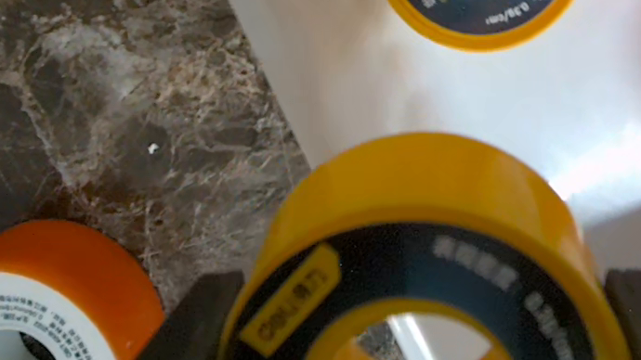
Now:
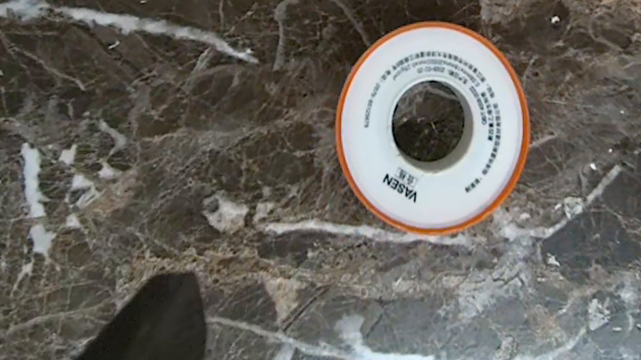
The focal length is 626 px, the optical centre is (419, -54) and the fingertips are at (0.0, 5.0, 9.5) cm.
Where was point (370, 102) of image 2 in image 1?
out of view
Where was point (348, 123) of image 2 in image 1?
out of view
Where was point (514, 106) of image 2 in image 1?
[90, 325]
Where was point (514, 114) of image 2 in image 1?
[96, 333]
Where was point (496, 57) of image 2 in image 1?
[48, 275]
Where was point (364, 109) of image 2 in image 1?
out of view
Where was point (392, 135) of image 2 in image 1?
out of view
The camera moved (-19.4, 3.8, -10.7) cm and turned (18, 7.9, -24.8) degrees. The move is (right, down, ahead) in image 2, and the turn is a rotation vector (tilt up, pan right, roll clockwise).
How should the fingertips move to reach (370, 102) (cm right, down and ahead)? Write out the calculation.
Same point in image 1: out of view, so can't triangulate
Estimated depth ≈ 23.2 cm
Right of the camera ≈ -1.8 cm
Down from the camera ≈ 5.4 cm
Offset = (right, down, depth) − fingertips = (-1.8, 5.4, 23.2) − (0.0, 5.0, 9.5) = (-1.8, 0.4, 13.7) cm
If I closed now, would that point be between the fingertips? no
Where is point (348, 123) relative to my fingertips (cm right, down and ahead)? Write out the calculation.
Same point in image 1: out of view, so can't triangulate
Estimated depth ≈ 22.9 cm
Right of the camera ≈ -2.6 cm
Down from the camera ≈ 6.1 cm
Offset = (right, down, depth) − fingertips = (-2.6, 6.1, 22.9) − (0.0, 5.0, 9.5) = (-2.6, 1.1, 13.4) cm
If I closed now, would that point be between the fingertips? no
